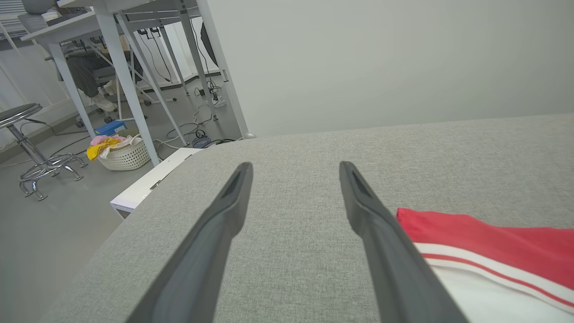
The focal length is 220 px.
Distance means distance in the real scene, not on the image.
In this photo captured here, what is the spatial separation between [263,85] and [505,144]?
0.538 m

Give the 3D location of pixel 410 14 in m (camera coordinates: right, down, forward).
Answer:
(0.271, -0.308, 0.470)

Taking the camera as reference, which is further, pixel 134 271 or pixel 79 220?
pixel 79 220

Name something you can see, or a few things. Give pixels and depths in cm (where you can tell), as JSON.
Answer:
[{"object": "garment", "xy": [493, 242], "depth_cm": 16.4}, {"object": "laundry basket", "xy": [123, 152], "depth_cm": 114.3}, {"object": "stool", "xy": [27, 148]}]

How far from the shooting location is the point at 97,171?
1.341 meters

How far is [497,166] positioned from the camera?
0.804 ft

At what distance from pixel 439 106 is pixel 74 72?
258.2 cm

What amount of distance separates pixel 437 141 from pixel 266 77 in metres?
0.459

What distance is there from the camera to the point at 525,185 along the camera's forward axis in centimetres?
21.6

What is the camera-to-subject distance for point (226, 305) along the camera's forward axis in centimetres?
18.6

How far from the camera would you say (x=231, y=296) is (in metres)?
0.192

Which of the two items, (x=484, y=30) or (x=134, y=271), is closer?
(x=134, y=271)

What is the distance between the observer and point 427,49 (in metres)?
0.501

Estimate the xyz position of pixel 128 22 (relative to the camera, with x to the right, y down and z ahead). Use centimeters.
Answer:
(-81.1, -67.7, 108.1)

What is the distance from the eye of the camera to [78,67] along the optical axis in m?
1.794

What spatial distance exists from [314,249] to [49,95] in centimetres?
323.3

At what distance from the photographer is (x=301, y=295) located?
0.591 ft

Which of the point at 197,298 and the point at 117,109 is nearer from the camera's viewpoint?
the point at 197,298
